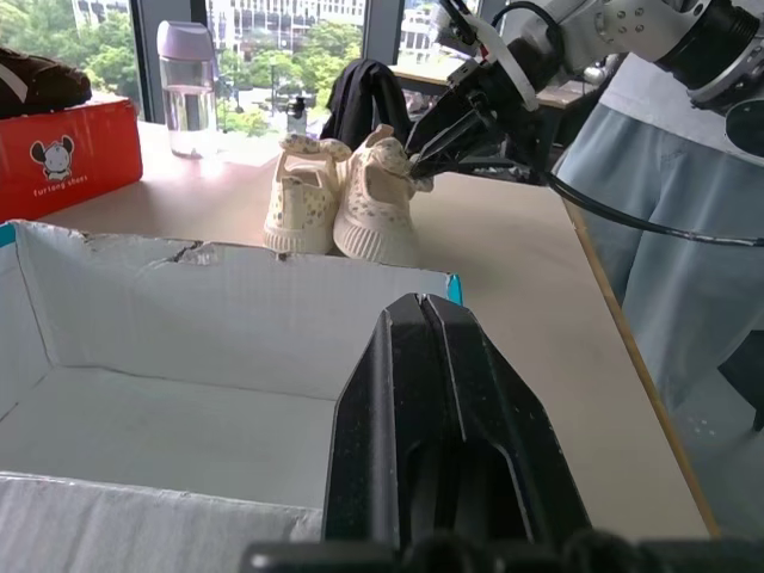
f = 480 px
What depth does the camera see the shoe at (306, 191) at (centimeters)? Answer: Approx. 38 cm.
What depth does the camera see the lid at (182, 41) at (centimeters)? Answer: Approx. 56 cm.
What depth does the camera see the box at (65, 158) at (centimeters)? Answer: Approx. 43 cm.
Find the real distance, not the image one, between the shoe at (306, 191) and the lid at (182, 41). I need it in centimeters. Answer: Approx. 33 cm.
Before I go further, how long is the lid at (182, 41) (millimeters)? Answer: Approx. 62 mm.
